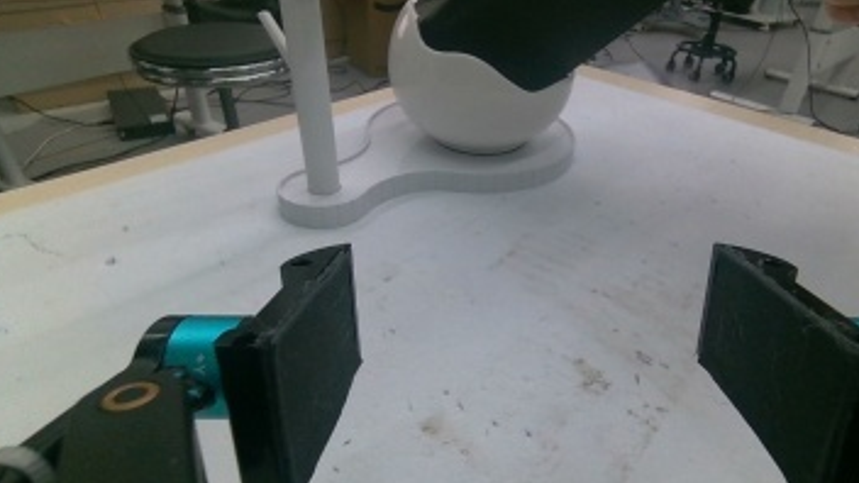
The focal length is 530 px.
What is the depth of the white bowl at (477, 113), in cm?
35.7
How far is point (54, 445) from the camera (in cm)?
6.3
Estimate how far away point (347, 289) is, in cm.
10.6
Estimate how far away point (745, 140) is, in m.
0.498
